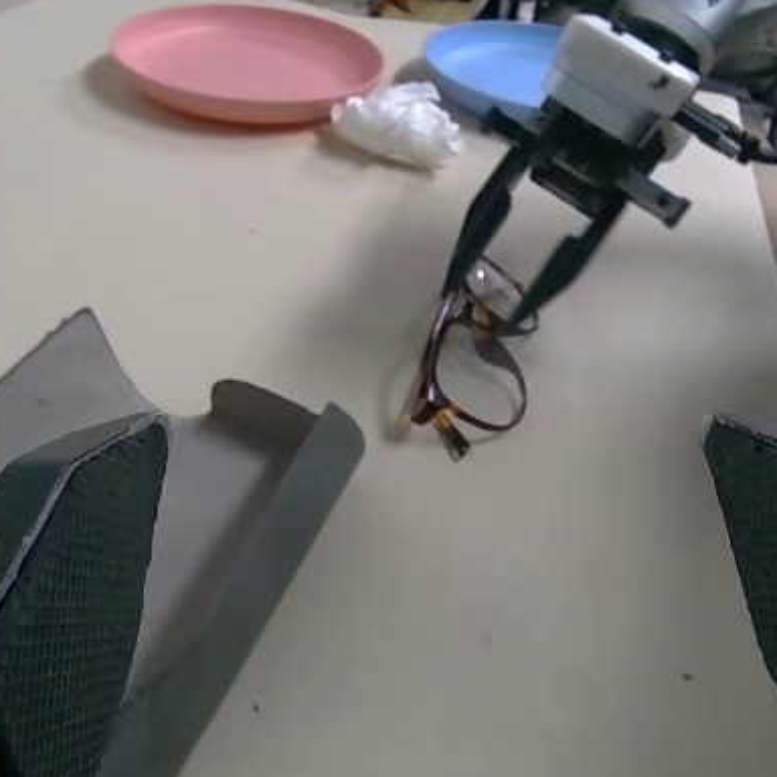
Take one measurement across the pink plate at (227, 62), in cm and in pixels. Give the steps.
True size ≈ 18.2 cm
Edge pixels: (113, 51), (376, 77)
Size in the image = √((376 - 113)² + (77 - 51)²) = 264 px
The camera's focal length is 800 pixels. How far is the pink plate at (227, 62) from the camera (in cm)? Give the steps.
Depth = focal length · true size / size in the image = 800 · 18.2 / 264 = 55.2 cm
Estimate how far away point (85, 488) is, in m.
0.077
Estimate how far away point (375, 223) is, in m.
0.429
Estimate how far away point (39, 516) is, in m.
0.069
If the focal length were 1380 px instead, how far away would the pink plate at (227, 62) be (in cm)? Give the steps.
Depth = focal length · true size / size in the image = 1380 · 18.2 / 264 = 95.1 cm
